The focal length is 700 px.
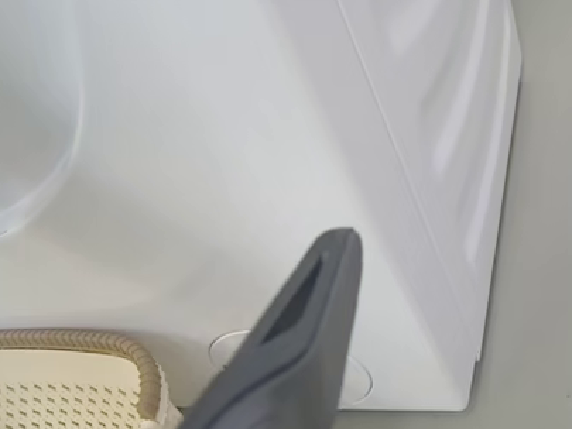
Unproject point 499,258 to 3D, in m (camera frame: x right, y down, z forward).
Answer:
(0.171, 0.039, 0.542)

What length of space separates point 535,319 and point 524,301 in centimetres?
1.9

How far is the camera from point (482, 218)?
49.6 centimetres

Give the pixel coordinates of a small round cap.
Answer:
[358, 370]

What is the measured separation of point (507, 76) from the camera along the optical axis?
1.976 ft

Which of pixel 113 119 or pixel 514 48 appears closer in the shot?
pixel 113 119

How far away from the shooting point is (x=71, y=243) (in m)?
0.42

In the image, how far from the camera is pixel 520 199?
0.57m

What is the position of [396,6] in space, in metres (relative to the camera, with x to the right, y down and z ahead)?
(0.057, -0.110, 0.358)

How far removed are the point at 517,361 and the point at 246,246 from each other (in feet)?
0.74

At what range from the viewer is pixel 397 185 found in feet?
1.17

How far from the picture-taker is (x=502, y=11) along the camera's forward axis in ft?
1.95

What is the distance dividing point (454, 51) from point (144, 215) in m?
0.22

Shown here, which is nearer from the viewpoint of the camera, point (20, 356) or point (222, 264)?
point (222, 264)

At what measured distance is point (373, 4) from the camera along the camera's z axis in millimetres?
331

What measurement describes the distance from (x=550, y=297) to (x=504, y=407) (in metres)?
0.09

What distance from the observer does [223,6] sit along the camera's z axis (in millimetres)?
260
